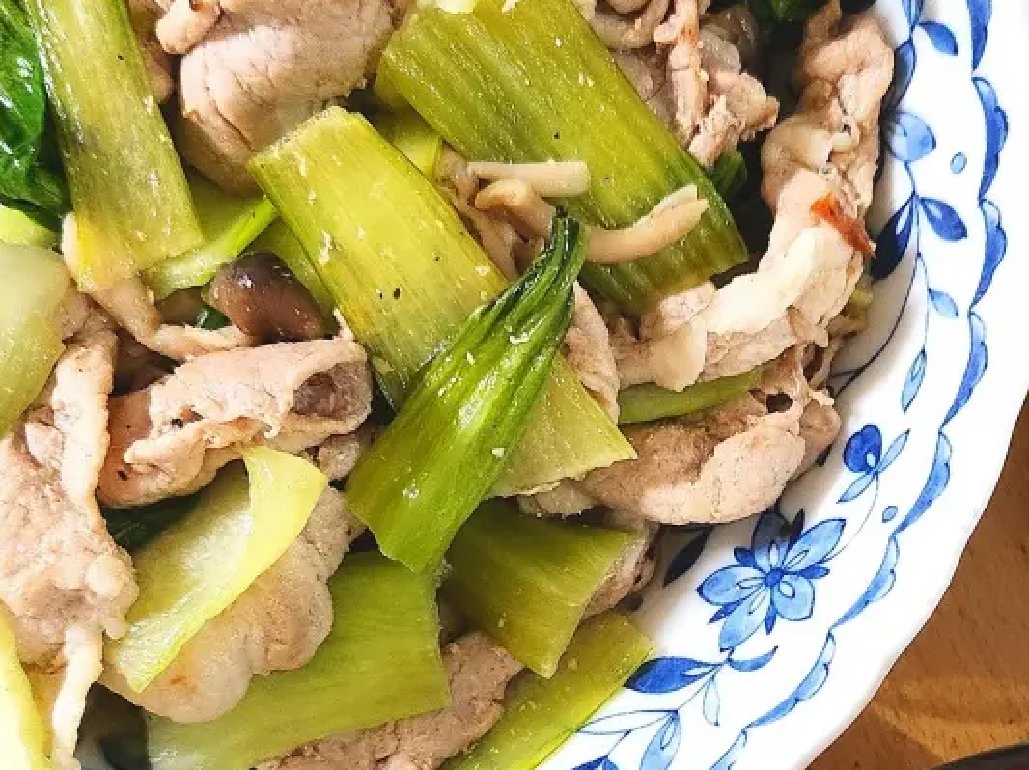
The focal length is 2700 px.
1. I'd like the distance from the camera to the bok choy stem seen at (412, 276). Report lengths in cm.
approx. 27.1 cm
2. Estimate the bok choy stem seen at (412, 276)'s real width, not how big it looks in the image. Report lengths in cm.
approx. 1.5 cm
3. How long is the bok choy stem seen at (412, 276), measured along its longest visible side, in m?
approx. 0.045 m
